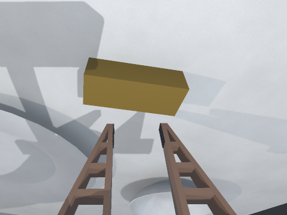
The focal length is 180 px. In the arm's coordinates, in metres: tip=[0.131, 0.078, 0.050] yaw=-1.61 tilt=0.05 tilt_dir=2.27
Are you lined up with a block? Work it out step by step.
Block: at (133, 86)
Spot straight below the gripper: (135, 98)
Gap right in the image ~ -0.002 m
Gap up in the image ~ 0.029 m
Image right, in the arm's axes = (cos(yaw), sin(yaw)) = (cos(-1.61), sin(-1.61)) = (-0.039, -0.999)
Image up, in the arm's axes = (-sin(yaw), cos(yaw)) = (0.999, -0.039)
Move = gap right * image right + gap up * image up = -0.002 * (-0.039, -0.999) + 0.029 * (0.999, -0.039) = (0.029, 0.001) m
Goal = tip + move = (0.131, 0.078) + (0.029, 0.001) = (0.160, 0.079) m
Length of the move = sqrt(0.029**2 + 0.001**2) = 0.029 m
Lined up (within 0.02 m)? 0.029 >= 0.02, so no
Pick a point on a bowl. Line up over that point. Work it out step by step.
Bowl: at (162, 202)
Spot straight below the gripper: (135, 98)
Gap right in the image ~ 0.054 m
Gap up in the image ~ -0.232 m
Image right, in the arm's axes = (cos(yaw), sin(yaw)) = (cos(-1.61), sin(-1.61)) = (-0.039, -0.999)
Image up, in the arm's axes = (-sin(yaw), cos(yaw)) = (0.999, -0.039)
Move = gap right * image right + gap up * image up = 0.054 * (-0.039, -0.999) + (-0.232) * (0.999, -0.039) = (-0.234, -0.045) m
Goal = tip + move = (0.131, 0.078) + (-0.234, -0.045) = (-0.103, 0.033) m
Length of the move = sqrt((-0.234)**2 + (-0.045)**2) = 0.238 m
Lined up to begin with (within 0.02 m)? 0.238 >= 0.02, so no
